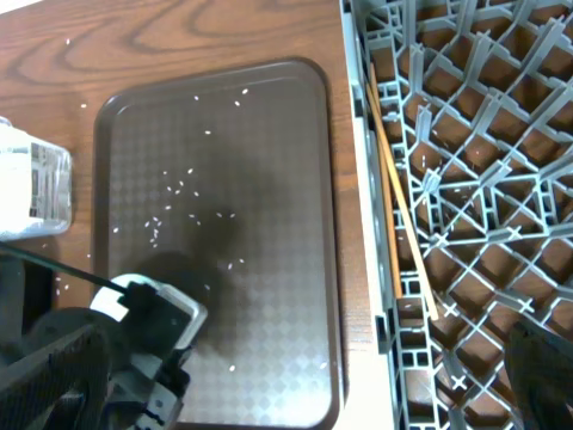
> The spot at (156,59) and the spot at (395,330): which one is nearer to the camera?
The spot at (395,330).
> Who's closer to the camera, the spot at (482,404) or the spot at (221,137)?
The spot at (482,404).
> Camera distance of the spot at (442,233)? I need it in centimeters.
35.6cm.
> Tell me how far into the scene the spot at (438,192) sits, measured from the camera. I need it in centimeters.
36.9cm.
